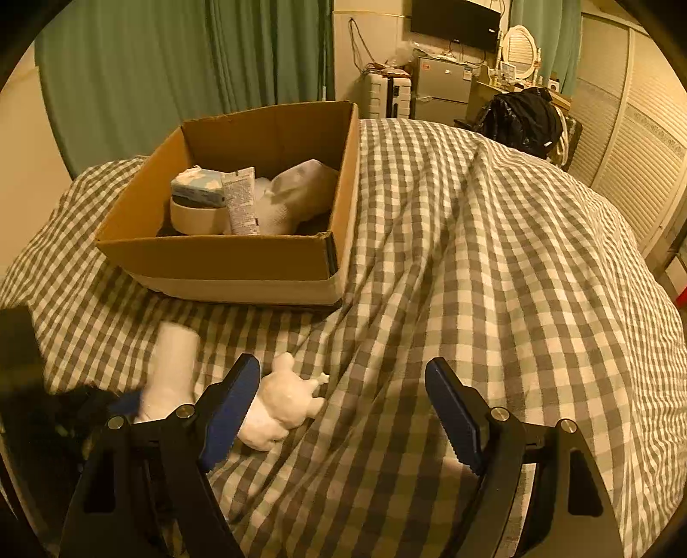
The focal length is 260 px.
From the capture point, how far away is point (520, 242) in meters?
0.197

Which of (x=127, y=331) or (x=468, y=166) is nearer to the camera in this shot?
(x=127, y=331)

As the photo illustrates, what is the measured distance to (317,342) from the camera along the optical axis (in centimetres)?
21.9

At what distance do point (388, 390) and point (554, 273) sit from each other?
0.517 feet

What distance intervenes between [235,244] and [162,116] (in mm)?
1441

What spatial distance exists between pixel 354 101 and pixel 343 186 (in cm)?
211.2

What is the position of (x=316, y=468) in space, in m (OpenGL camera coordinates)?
(-0.016, -0.111, -0.134)

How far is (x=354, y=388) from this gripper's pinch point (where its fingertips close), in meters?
0.046

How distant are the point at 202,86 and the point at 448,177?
1.971 meters

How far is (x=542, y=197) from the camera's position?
23.3cm

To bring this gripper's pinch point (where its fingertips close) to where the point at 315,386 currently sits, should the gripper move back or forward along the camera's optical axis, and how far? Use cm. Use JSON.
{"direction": "forward", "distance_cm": 5.7}

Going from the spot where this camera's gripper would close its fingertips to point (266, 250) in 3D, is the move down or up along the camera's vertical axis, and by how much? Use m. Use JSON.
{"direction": "up", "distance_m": 0.059}

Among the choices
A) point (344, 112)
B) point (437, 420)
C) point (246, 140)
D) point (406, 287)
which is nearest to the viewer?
point (437, 420)

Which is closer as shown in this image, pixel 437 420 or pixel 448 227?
pixel 437 420

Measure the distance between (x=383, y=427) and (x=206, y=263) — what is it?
0.150m

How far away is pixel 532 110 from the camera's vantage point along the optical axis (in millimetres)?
762

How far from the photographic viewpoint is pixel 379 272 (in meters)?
0.227

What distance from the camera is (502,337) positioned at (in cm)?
13.8

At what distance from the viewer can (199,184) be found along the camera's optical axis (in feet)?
0.746

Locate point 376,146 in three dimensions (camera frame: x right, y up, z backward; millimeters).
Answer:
(47, 198, -330)

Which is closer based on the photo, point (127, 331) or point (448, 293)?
point (448, 293)

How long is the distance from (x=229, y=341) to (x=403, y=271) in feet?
0.539

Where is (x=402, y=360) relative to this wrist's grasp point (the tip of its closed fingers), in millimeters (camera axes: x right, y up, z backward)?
(34, -5, -18)

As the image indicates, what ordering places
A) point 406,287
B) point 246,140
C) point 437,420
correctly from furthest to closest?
point 246,140
point 406,287
point 437,420

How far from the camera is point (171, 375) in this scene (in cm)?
15.5

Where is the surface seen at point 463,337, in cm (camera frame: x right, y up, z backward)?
(7.3, -3.0, -14.8)

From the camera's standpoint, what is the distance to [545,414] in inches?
3.46
